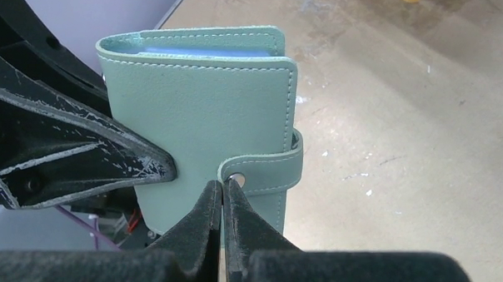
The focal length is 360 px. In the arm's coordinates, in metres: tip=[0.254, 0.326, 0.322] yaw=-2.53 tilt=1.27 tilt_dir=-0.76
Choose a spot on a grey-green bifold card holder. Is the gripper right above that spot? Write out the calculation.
Grey-green bifold card holder: at (201, 81)
Going straight down, the gripper lands at: (376, 238)
Gap right in the picture: about 0.006 m (measured in the arm's xy plane; from this camera angle, the point appears left of the landing spot)
Gap up in the picture: about 0.036 m
Picture right, in the arm's axes = (cos(yaw), sin(yaw)) = (cos(-2.53), sin(-2.53)) = (-0.819, -0.574)
Picture up, in the arm's axes = (-sin(yaw), cos(yaw)) = (0.574, -0.819)
Move = gap right * picture right + gap up * picture up = 0.006 * (-0.819, -0.574) + 0.036 * (0.574, -0.819) = (0.016, -0.033) m
Target = tip + move = (0.254, 0.326) + (0.016, -0.033) = (0.270, 0.293) m
Distance to move = sqrt(0.016^2 + (-0.033)^2) = 0.037 m
Lined up (within 0.02 m)? 0.037 >= 0.02, so no
